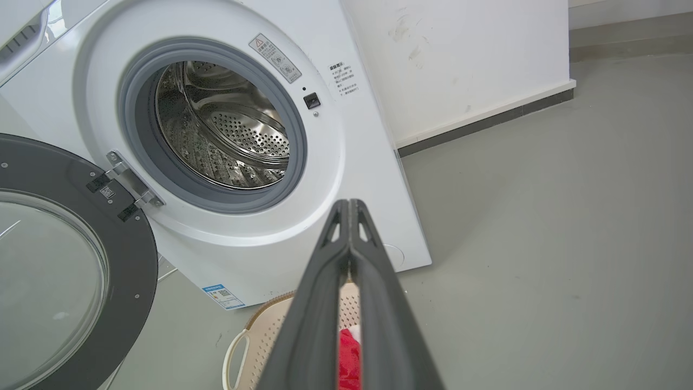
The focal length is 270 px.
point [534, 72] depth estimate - 93.1 centimetres
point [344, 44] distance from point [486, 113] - 84.2 centimetres
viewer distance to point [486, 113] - 101.2 centimetres
